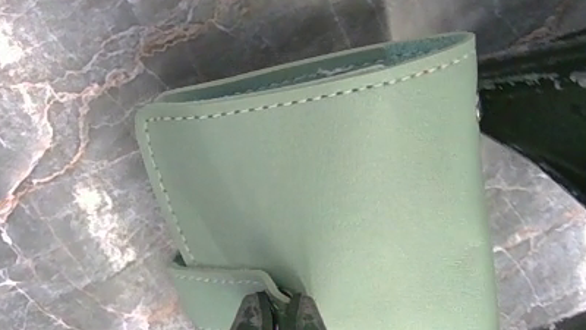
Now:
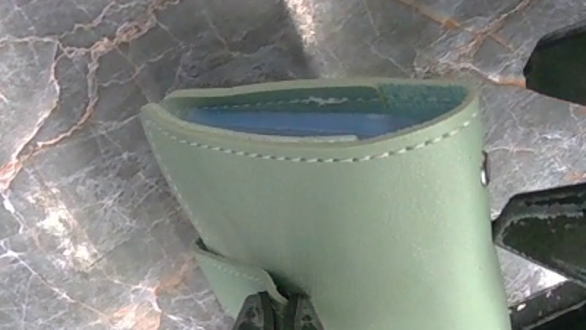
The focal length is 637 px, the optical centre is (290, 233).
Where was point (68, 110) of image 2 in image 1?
[60, 151]
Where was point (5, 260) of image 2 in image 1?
[4, 288]
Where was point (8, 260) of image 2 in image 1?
[6, 288]
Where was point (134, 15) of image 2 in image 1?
[122, 62]
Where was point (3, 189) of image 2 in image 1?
[1, 223]
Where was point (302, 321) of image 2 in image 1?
on the gripper
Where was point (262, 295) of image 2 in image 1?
on the gripper
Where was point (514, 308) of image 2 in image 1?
out of view
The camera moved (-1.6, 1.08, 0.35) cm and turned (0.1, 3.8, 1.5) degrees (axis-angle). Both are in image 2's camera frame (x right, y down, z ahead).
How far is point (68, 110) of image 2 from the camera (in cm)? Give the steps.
Same point in image 1: (60, 151)
Lens distortion: small
Corrected for the turn = (60, 151) rotated by (-0.1, -3.8, -1.5) degrees = (9, 157)
Parallax in x = 9 - 68 = -59 px
Pixels from centre = 9 - 290 = -281 px
Depth = (focal length * move right - pixels from centre * move ahead) / parallax = (637 * (-1.6) - (-281) * 0.35) / (-59) = (-1019.2 - (-98.35)) / (-59) = -920.85 / (-59) = 15.6 cm
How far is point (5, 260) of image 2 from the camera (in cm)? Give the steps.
Same point in image 1: (4, 288)
Lens distortion: small
Corrected for the turn = (4, 288) rotated by (-0.1, -3.8, -1.5) degrees = (-47, 299)
Parallax in x = -47 - 5 = -52 px
Pixels from centre = -47 - 290 = -337 px
Depth = (focal length * move right - pixels from centre * move ahead) / parallax = (637 * (-1.6) - (-337) * 0.35) / (-52) = (-1019.2 - (-117.95)) / (-52) = -901.25 / (-52) = 17.3 cm
